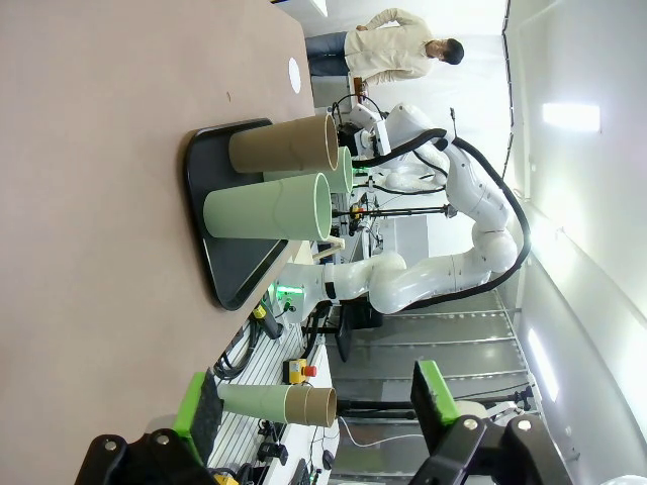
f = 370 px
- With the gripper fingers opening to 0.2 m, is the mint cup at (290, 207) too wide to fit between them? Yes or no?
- no
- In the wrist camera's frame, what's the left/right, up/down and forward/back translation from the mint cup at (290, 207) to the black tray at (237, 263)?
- left by 0.103 m, down by 0.070 m, forward by 0.180 m
